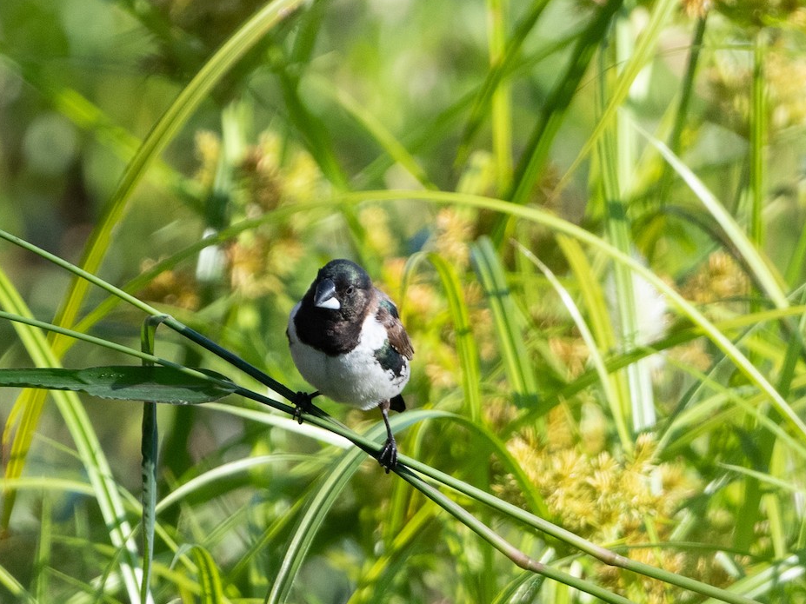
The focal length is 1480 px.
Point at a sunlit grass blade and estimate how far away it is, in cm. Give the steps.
Pixel: (591, 349)
Edge pixels: (520, 246), (630, 446)
Size in the image = sqrt((630 - 520)^2 + (446 - 246)^2) = 228 px
Actual size ≈ 9.5 cm
Depth = focal length * actual size / size in the image = 1480 * 9.5 / 228 = 61.7 cm
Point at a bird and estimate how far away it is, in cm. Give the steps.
Pixel: (352, 346)
Edge pixels: (323, 267), (394, 468)
Size in the image = sqrt((394 - 323)^2 + (468 - 267)^2) = 213 px
Actual size ≈ 9.0 cm
Depth = focal length * actual size / size in the image = 1480 * 9.0 / 213 = 62.5 cm
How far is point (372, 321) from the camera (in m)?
0.63
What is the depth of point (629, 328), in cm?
65.3
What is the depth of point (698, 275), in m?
0.76
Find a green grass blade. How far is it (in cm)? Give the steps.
Pixel: (458, 330)
Edge pixels: (436, 253), (482, 417)
Size in the image = sqrt((482 - 436)^2 + (417 - 253)^2) = 170 px
Actual size ≈ 7.2 cm
Depth = focal length * actual size / size in the image = 1480 * 7.2 / 170 = 62.7 cm
